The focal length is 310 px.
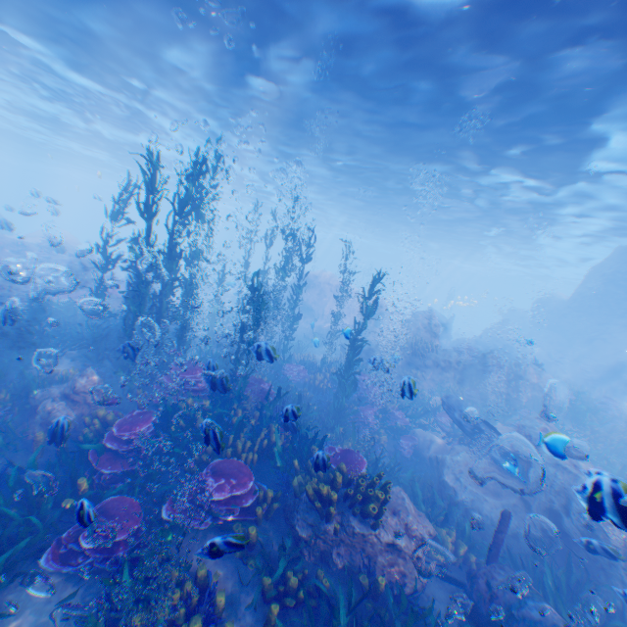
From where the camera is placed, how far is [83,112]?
873 inches

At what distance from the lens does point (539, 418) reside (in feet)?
38.3

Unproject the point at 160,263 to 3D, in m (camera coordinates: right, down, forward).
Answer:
(-23.90, -7.87, 48.88)

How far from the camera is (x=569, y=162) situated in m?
13.9

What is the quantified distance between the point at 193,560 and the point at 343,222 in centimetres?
4250

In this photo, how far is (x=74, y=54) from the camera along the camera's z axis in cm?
1441

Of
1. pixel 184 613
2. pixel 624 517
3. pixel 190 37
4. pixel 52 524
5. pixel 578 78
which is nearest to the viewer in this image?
pixel 624 517

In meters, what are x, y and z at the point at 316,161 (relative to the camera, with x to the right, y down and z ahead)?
(0.23, -10.33, 21.27)

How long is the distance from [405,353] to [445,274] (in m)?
47.8

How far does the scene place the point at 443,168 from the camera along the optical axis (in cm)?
1766

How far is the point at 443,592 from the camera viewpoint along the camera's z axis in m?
6.29

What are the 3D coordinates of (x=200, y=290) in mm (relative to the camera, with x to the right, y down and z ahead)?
(-11933, -2428, 33062)

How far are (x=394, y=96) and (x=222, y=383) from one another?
40.1ft

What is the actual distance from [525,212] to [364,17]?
61.8 feet

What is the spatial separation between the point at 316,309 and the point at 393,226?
61.8ft

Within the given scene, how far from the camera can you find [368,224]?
4094 centimetres

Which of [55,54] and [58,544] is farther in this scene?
[55,54]

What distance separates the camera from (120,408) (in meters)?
9.11

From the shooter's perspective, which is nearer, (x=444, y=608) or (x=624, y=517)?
(x=624, y=517)

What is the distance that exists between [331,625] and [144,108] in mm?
24564

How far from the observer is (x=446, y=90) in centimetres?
1103

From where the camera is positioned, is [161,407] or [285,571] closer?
[285,571]

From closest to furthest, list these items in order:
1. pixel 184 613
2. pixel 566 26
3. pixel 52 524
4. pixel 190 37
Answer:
pixel 184 613 → pixel 52 524 → pixel 566 26 → pixel 190 37
